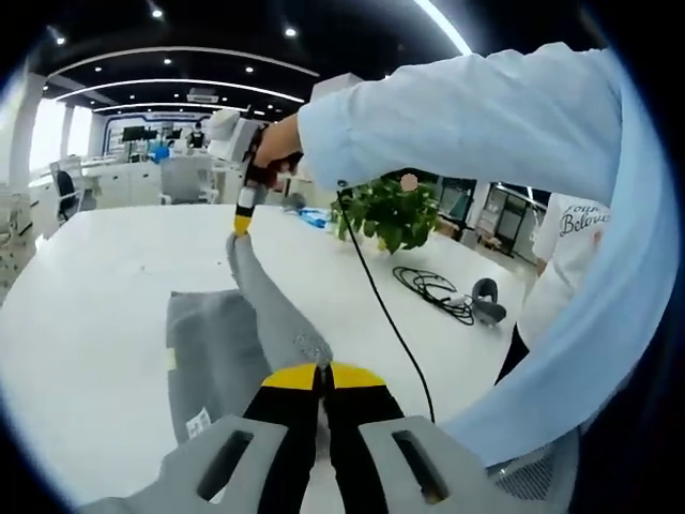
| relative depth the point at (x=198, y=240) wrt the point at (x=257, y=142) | 32 cm |
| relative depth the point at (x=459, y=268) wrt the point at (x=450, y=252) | -22 cm |
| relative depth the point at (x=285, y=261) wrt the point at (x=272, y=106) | -385 cm |
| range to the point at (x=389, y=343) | 41 cm |
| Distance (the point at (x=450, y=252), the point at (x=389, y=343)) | 99 cm |
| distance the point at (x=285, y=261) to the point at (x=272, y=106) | 557 cm |
